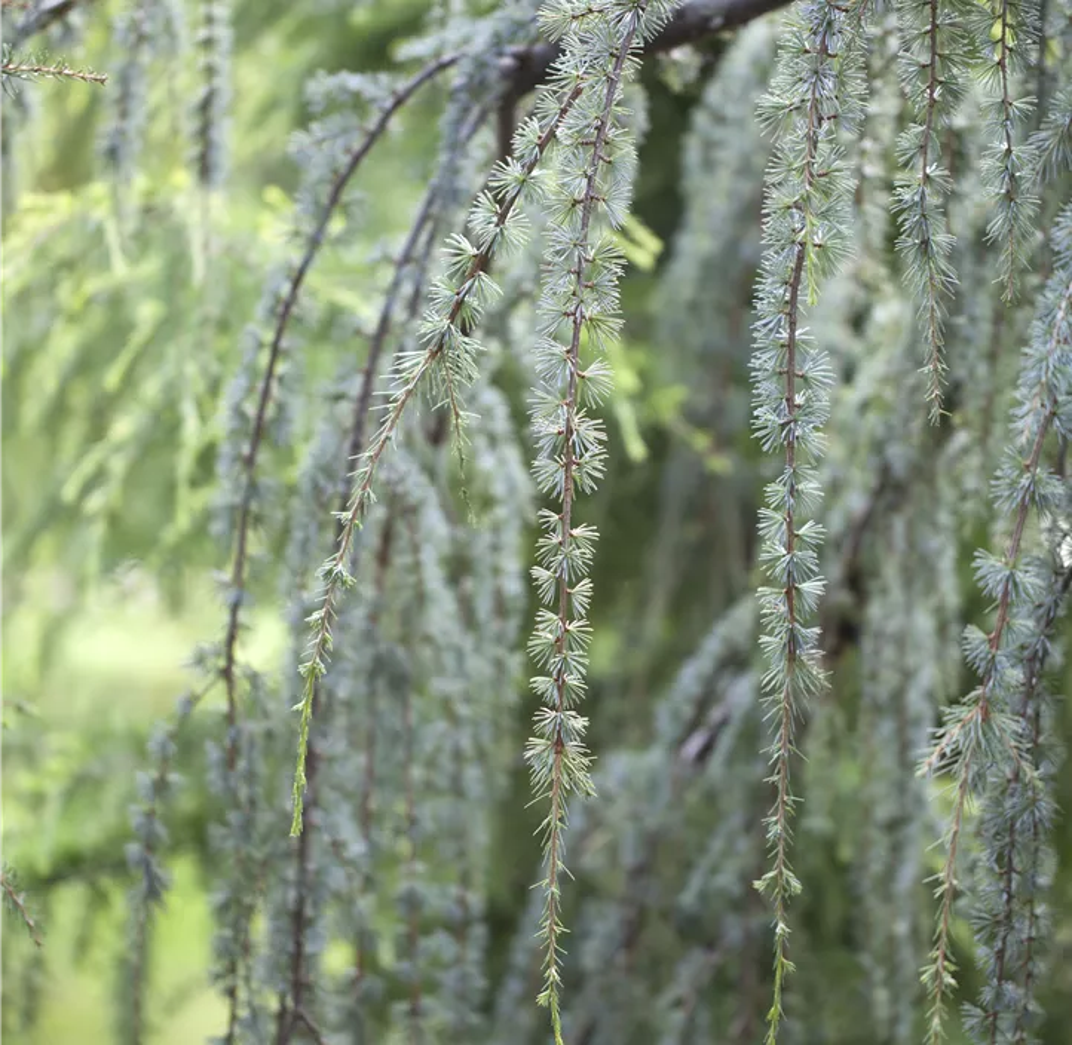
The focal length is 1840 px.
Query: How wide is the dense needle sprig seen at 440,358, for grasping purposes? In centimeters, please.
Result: 3.6 centimeters
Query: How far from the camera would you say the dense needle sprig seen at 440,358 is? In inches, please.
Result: 35.1 inches
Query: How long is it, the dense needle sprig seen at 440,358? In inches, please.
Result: 15.4 inches
